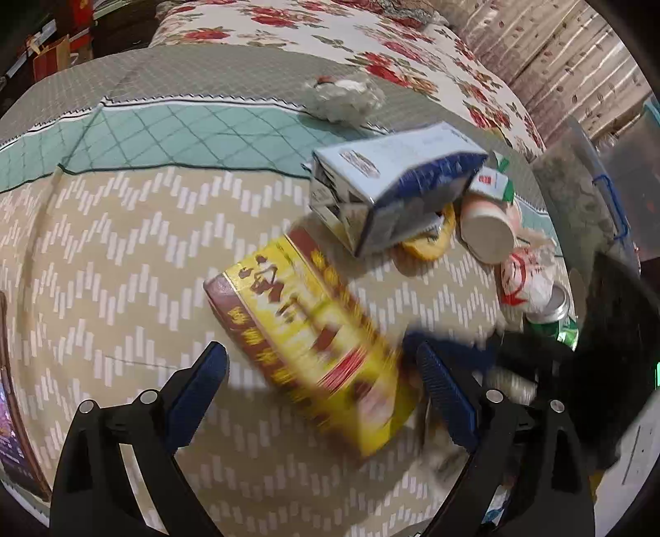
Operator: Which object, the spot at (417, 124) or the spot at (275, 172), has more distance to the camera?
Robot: the spot at (417, 124)
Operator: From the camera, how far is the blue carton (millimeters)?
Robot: That's 104 mm.
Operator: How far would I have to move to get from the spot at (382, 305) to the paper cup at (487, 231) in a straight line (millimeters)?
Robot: About 120 mm, straight-line.
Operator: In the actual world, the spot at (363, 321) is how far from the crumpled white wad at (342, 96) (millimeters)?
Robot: About 170 mm, straight-line.
